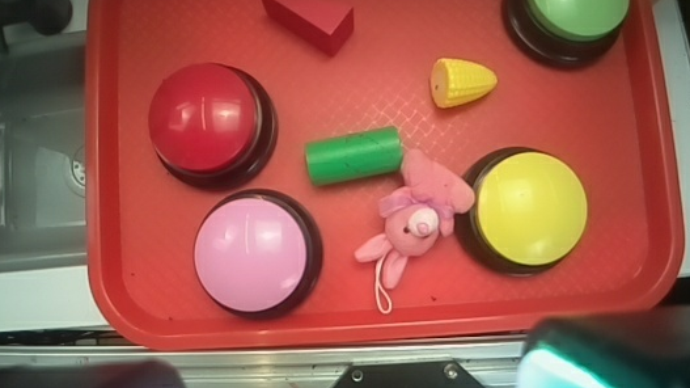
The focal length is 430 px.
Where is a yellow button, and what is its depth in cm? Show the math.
Position in the image: (532, 197)
Endpoints: (532, 152), (532, 265)
Apparent size = 265 − 152 = 113 px
Actual size ≈ 7.3 cm
Depth = focal length × actual size ÷ apparent size = 430 × 7.3 ÷ 113 = 27.8 cm
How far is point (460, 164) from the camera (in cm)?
31.0
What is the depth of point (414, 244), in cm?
28.9
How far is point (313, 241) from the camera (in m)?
0.288
